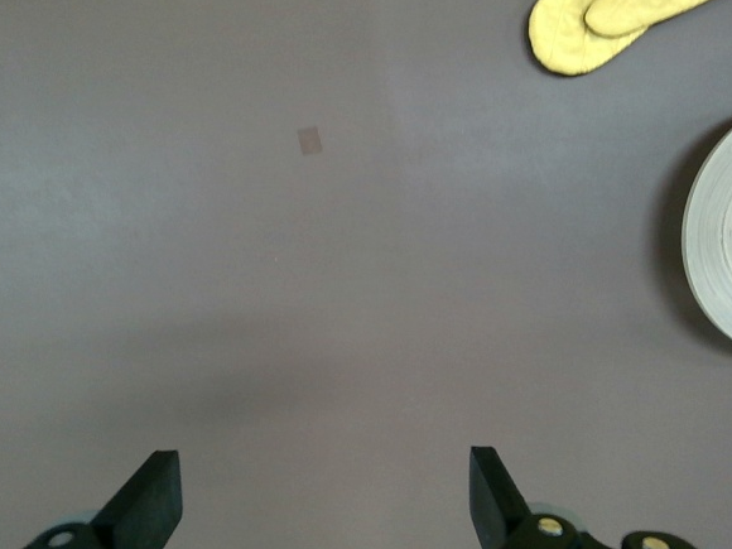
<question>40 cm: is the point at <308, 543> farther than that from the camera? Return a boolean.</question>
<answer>true</answer>
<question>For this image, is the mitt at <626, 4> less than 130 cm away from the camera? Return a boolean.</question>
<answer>true</answer>
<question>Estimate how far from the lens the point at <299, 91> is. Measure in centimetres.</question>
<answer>55.5 cm</answer>
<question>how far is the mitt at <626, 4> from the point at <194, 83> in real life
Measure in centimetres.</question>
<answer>47.8 cm</answer>
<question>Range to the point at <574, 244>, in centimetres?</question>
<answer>57.4 cm</answer>
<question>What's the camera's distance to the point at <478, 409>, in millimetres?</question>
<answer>598 mm</answer>
